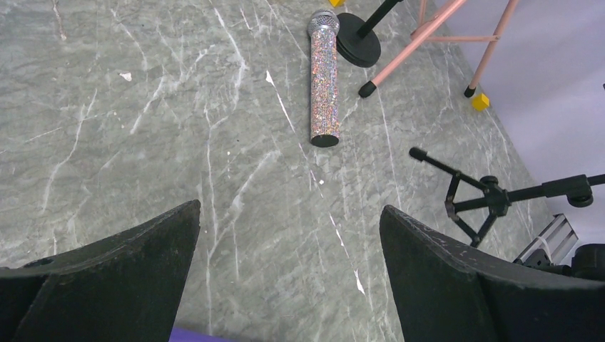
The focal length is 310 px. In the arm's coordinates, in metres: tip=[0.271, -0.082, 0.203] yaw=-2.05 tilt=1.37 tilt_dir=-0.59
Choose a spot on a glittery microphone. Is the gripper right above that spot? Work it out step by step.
Glittery microphone: pixel (324, 25)
Going straight down, the gripper lands at: (203, 266)
Error right in the image ≈ 0.116 m
Error up in the image ≈ 0.361 m
Image right, in the arm's axes = (cos(yaw), sin(yaw)) = (cos(-2.05), sin(-2.05)) = (-0.461, -0.887)
Image up, in the arm's axes = (-sin(yaw), cos(yaw)) = (0.887, -0.461)
Move = error right × image right + error up × image up = 0.116 × (-0.461, -0.887) + 0.361 × (0.887, -0.461) = (0.267, -0.269) m
New position = tip + move = (0.271, -0.082) + (0.267, -0.269) = (0.538, -0.351) m
Length of the move = √(0.267² + (-0.269)²) = 0.379 m
Lined up (within 0.02 m)? 0.379 ≥ 0.02, so no
